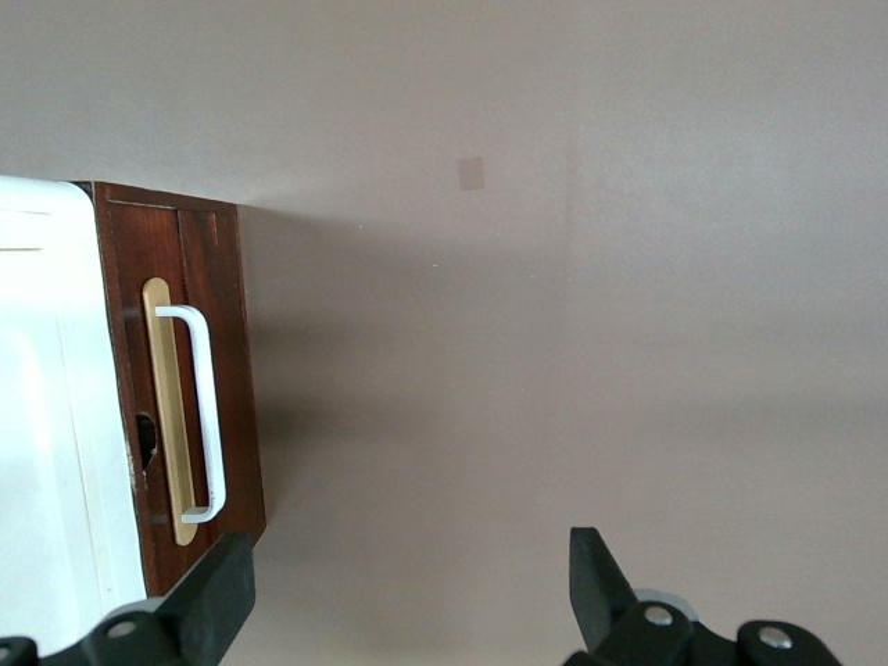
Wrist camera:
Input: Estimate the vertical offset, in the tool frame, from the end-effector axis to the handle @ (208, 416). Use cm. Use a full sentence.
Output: The gripper's vertical error to the handle @ (208, 416), expressed in its own frame, is 4.8 cm down.
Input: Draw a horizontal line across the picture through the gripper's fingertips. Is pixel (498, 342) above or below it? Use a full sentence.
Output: In the picture, pixel (498, 342) is above the gripper's fingertips.
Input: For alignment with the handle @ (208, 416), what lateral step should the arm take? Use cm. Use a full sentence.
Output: The left/right gap between the gripper fingers and the handle @ (208, 416) measures 17.1 cm left.
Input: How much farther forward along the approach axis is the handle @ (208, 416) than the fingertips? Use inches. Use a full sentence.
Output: To be level with the handle @ (208, 416), the gripper must still advance 9.7 in.
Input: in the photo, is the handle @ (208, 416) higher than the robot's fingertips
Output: Yes.
